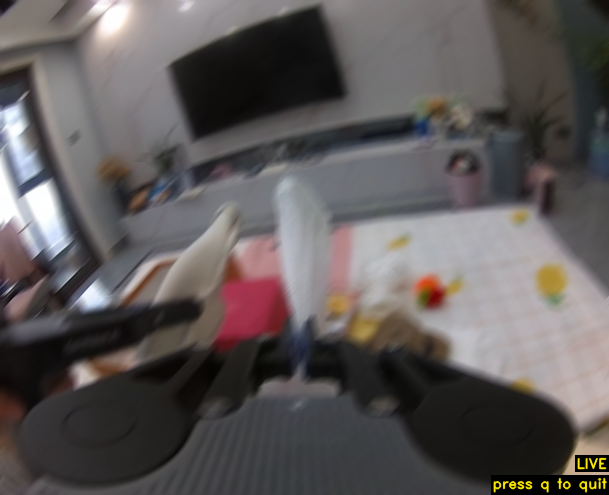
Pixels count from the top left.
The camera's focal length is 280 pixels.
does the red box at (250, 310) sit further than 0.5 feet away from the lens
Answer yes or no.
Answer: yes
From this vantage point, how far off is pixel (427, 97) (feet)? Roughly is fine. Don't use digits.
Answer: five feet
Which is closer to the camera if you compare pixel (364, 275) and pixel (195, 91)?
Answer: pixel (364, 275)
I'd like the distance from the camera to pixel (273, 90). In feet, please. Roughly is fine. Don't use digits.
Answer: five feet
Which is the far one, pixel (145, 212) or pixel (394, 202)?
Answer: pixel (145, 212)
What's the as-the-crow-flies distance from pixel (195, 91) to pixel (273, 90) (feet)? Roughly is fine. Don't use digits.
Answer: two feet
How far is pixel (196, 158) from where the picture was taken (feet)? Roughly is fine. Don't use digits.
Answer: seven feet
